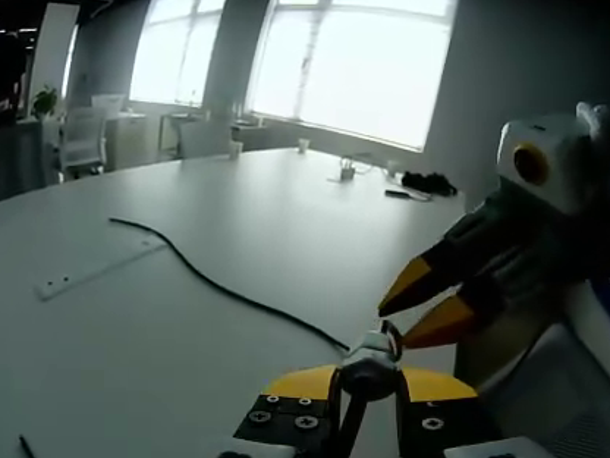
Query: distance from camera to the spot at pixel (320,210)?
(A) 969 mm
(B) 465 mm
Result: A
Query: The spot at pixel (272,298) and the spot at pixel (194,198): which is further from the camera?
(A) the spot at pixel (272,298)
(B) the spot at pixel (194,198)
Result: B
Query: How far is the spot at pixel (241,441) from where the picture was taken?
(A) 65 mm
(B) 33 mm
(C) 128 mm
Result: A
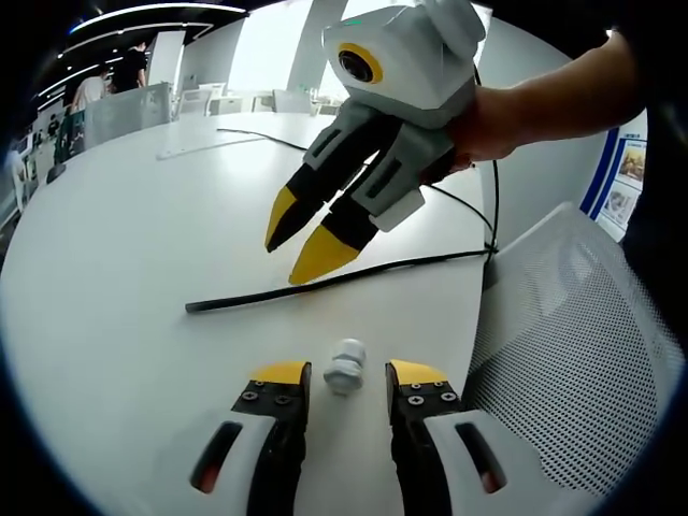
Query: distance from camera to the spot at pixel (253,217)?
(A) 109 mm
(B) 237 mm
Result: B
Query: The spot at pixel (360,197) and the spot at pixel (419,83): which is further from the camera?
(A) the spot at pixel (360,197)
(B) the spot at pixel (419,83)
Result: A
Query: How far is the spot at pixel (302,195) from where the picture was taken?
(A) 264 mm
(B) 47 mm
(C) 84 mm
(D) 149 mm
Result: D
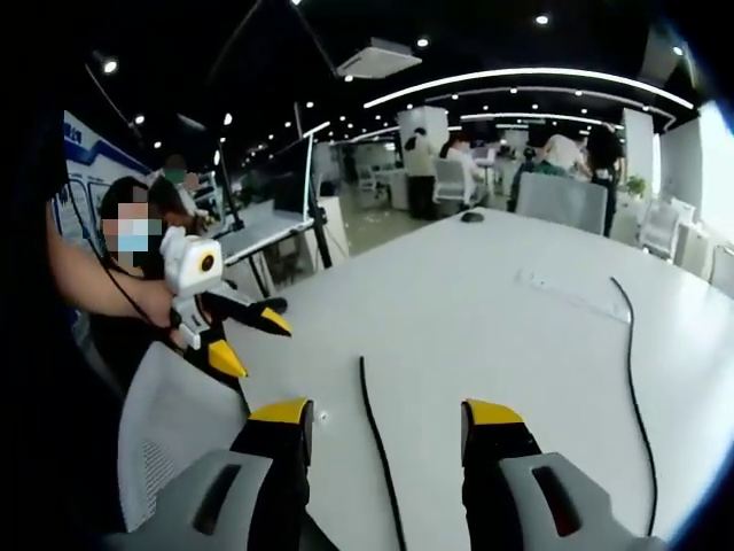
Query: distance from camera to the spot at pixel (395,250)?
(A) 353 mm
(B) 750 mm
(C) 78 mm
(D) 166 mm
Result: B
Query: The spot at pixel (382,94) and the spot at pixel (543,403): which is further from the camera?
(A) the spot at pixel (382,94)
(B) the spot at pixel (543,403)
Result: A
Query: How far is the spot at pixel (209,285) from where the picture was taken?
(A) 34 mm
(B) 265 mm
(C) 133 mm
(D) 67 mm
Result: B
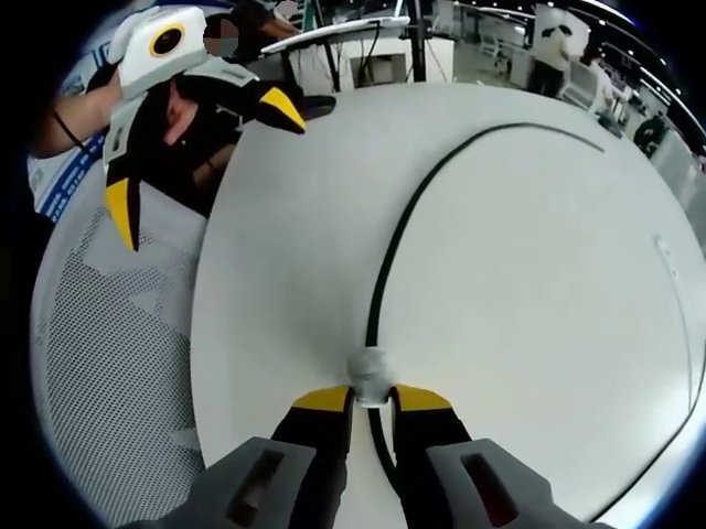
Query: distance from camera to the spot at pixel (485,127)?
(A) 111 mm
(B) 237 mm
Result: B
Query: The spot at pixel (418,79) and the spot at pixel (382,341): which is further from the camera?
(A) the spot at pixel (418,79)
(B) the spot at pixel (382,341)
Result: A
Query: How far is the spot at pixel (553,289) from where the picture was taken?
(A) 81 mm
(B) 132 mm
Result: B
